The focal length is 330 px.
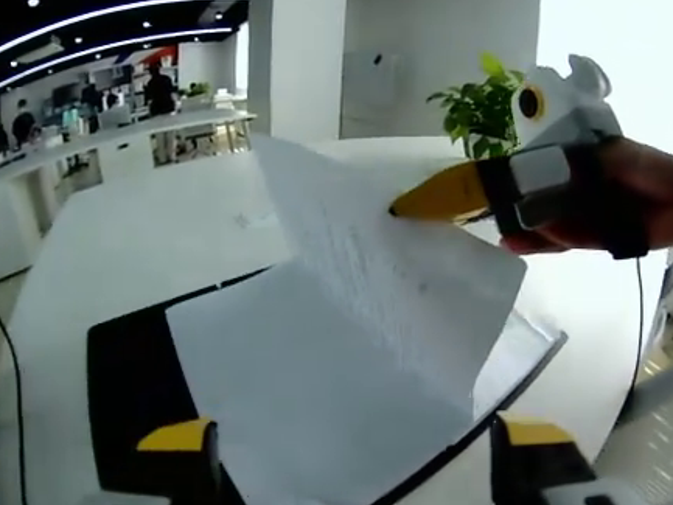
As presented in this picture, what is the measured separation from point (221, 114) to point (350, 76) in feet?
5.320

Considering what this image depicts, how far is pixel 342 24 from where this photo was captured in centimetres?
252.3

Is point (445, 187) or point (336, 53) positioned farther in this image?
point (336, 53)

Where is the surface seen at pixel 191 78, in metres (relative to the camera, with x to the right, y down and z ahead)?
(-3.199, -3.866, 5.981)

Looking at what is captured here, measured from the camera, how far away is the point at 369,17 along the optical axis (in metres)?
2.973

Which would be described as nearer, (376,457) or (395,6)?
(376,457)

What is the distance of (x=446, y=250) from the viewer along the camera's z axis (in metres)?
0.163

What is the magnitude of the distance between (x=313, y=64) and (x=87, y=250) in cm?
273.9

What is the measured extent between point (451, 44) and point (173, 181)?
272.1 cm

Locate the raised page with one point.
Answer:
(376,291)

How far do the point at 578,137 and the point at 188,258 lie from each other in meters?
0.478

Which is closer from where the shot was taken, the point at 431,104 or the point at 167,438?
the point at 167,438

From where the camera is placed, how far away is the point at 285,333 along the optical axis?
1.047 feet

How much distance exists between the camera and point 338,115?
3035 mm

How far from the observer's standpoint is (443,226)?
16.2 centimetres

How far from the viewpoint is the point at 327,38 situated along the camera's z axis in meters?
2.536

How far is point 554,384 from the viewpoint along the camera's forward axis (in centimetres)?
25.3

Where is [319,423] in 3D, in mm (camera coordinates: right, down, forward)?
(-15, 133, 231)
